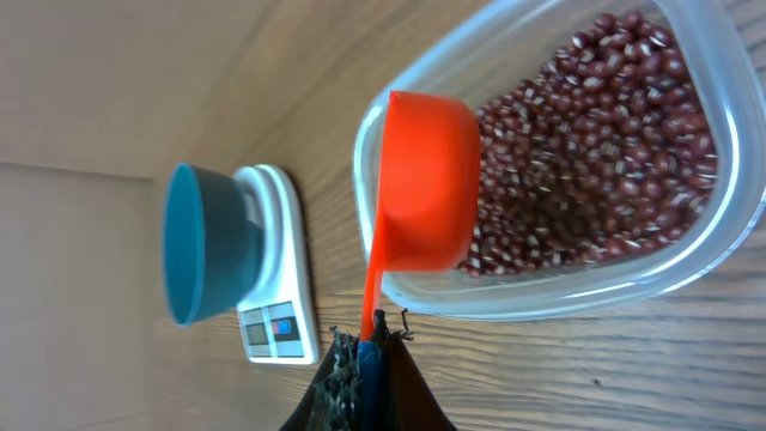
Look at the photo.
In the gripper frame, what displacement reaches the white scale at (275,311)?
left by 11.0 cm, down by 19.0 cm, forward by 25.3 cm

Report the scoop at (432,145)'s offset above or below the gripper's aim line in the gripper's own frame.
up by 4.2 cm

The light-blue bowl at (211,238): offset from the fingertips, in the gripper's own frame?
left by 14.9 cm, down by 9.0 cm, forward by 22.7 cm

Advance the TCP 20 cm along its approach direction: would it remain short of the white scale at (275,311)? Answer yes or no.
yes

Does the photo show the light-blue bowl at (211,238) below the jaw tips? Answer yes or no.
no

